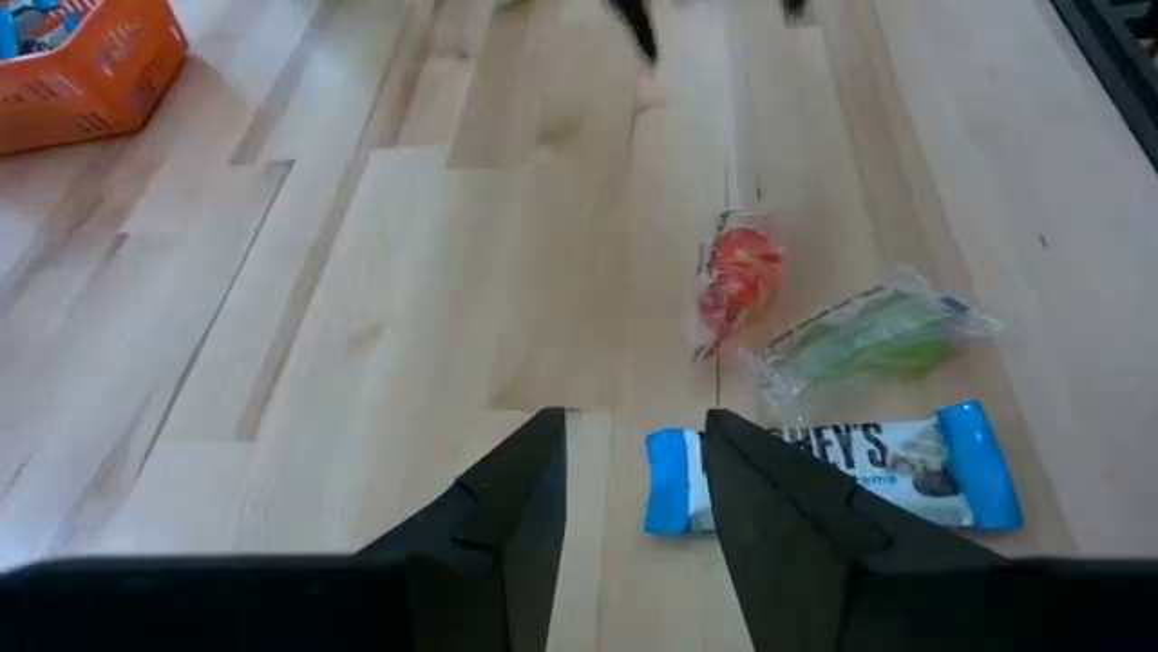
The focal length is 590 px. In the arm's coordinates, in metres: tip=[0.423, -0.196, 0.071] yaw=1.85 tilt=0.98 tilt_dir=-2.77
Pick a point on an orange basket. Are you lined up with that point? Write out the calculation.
Orange basket: at (82, 91)
Spot straight below the gripper: (654, 536)
Gap right in the image ~ -0.291 m
Gap up in the image ~ 0.243 m
Image right, in the arm's axes = (cos(yaw), sin(yaw)) = (cos(1.85), sin(1.85)) = (-0.276, 0.961)
Image up, in the arm's axes = (-sin(yaw), cos(yaw)) = (-0.961, -0.276)
Move = gap right * image right + gap up * image up = -0.291 * (-0.276, 0.961) + 0.243 * (-0.961, -0.276) = (-0.153, -0.347) m
Goal = tip + move = (0.423, -0.196) + (-0.153, -0.347) = (0.270, -0.543) m
Distance to move = sqrt((-0.153)**2 + (-0.347)**2) = 0.379 m
Lined up (within 0.02 m)? 0.379 >= 0.02, so no
